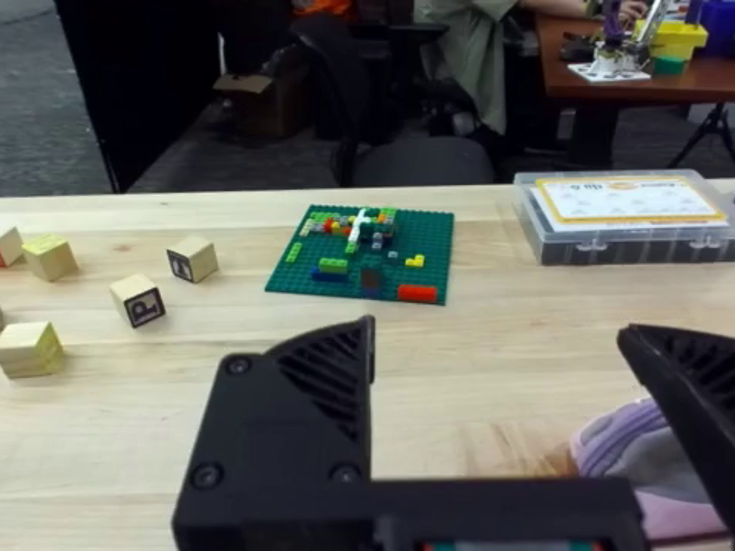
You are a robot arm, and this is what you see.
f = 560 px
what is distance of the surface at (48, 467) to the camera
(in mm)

About 347 millimeters.

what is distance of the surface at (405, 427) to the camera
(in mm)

About 360 millimeters.

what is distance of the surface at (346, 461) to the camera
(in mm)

About 106 millimeters.

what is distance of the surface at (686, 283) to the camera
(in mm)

About 462 millimeters.

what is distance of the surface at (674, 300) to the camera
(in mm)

About 447 millimeters.

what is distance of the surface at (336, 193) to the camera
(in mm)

About 606 millimeters.

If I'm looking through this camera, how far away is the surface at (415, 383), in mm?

About 389 millimeters.

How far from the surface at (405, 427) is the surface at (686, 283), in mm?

About 279 millimeters.

